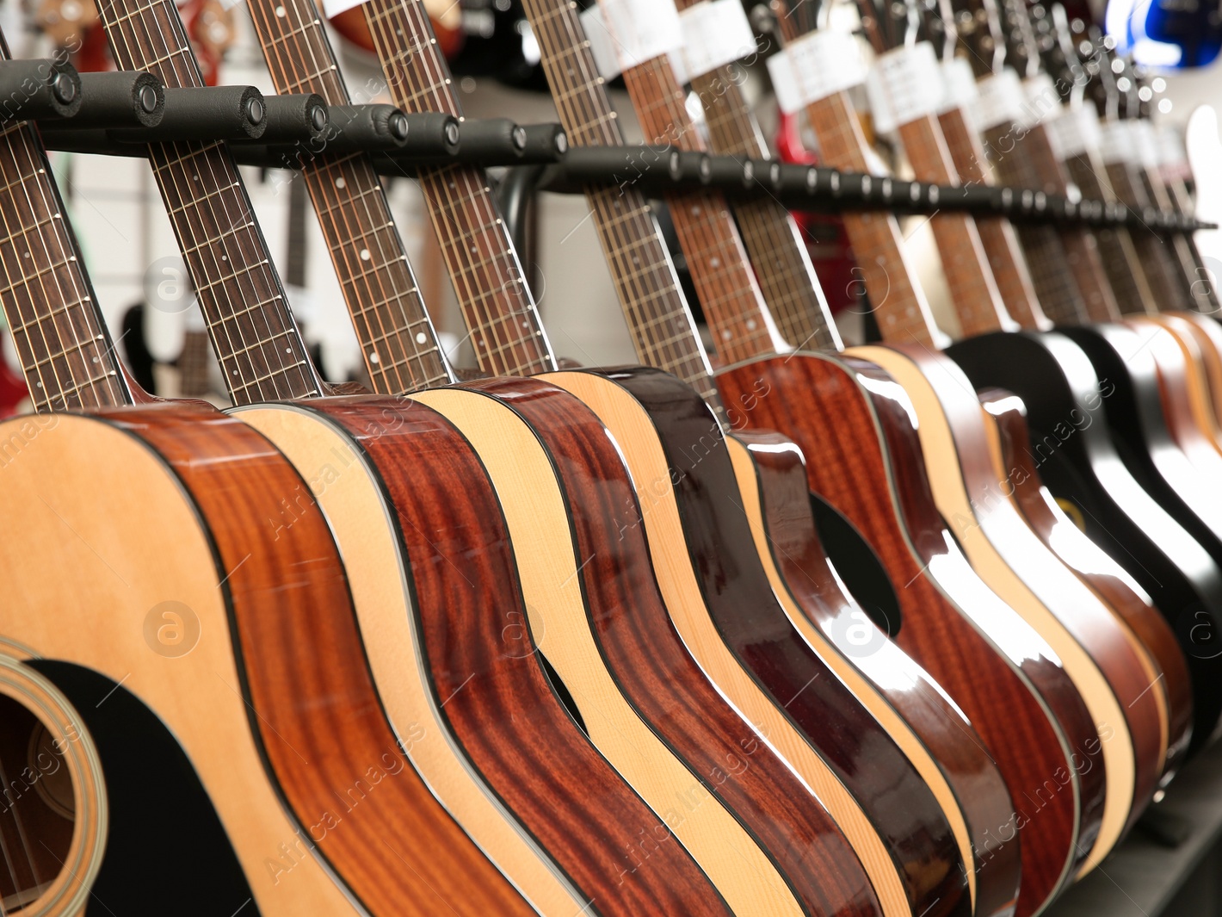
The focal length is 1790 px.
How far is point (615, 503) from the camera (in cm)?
124.0
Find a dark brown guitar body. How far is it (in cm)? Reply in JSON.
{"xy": [1094, 567], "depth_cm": 163.7}
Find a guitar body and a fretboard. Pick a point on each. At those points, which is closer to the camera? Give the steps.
Guitar body: at (1034, 579), depth ≈ 156.4 cm
Fretboard: at (768, 219), depth ≈ 176.9 cm
Compare the depths: 156.4 < 176.9
Closer: guitar body
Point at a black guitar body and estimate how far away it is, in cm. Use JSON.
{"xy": [1120, 507], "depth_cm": 179.7}
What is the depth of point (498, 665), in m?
1.161
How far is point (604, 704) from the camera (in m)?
1.198
